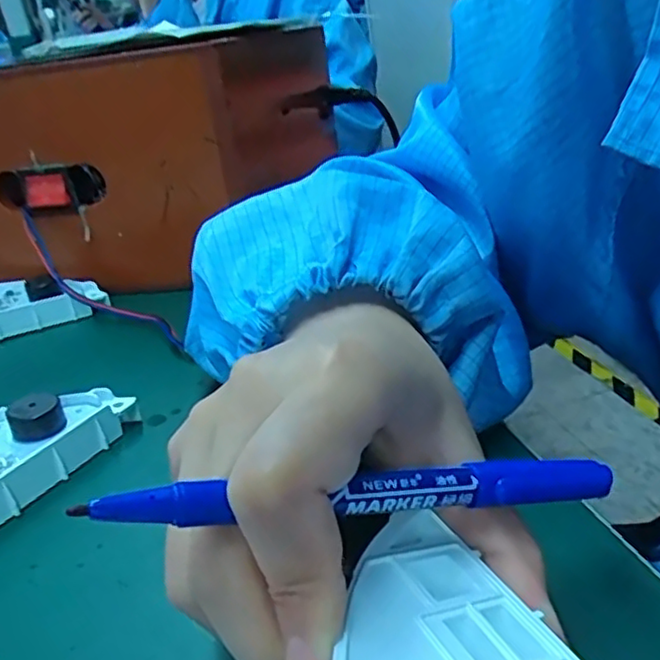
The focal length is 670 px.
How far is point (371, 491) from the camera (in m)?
0.148
